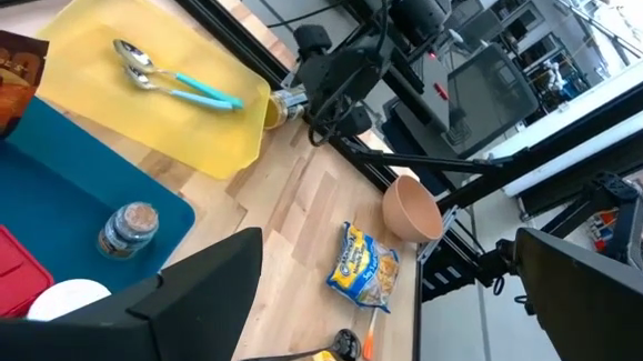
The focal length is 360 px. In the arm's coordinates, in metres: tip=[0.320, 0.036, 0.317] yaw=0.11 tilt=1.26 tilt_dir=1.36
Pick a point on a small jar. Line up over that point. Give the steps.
Small jar: pixel (129, 230)
Where the gripper would land: below the picture
Offset right in the picture ≈ -0.040 m
Offset up in the picture ≈ 0.133 m
Picture right, in the arm's axes = (cos(yaw), sin(yaw)) = (cos(0.11), sin(0.11)) = (0.994, 0.110)
Picture up, in the arm's axes = (-sin(yaw), cos(yaw)) = (-0.110, 0.994)
Move = offset right × picture right + offset up × picture up = -0.040 × (0.994, 0.110) + 0.133 × (-0.110, 0.994) = (-0.054, 0.128) m
Target = tip + move = (0.320, 0.036) + (-0.054, 0.128) = (0.266, 0.164) m
Length of the move = √((-0.054)² + 0.128²) = 0.139 m
Lined up to begin with (within 0.02 m)? 0.139 ≥ 0.02, so no
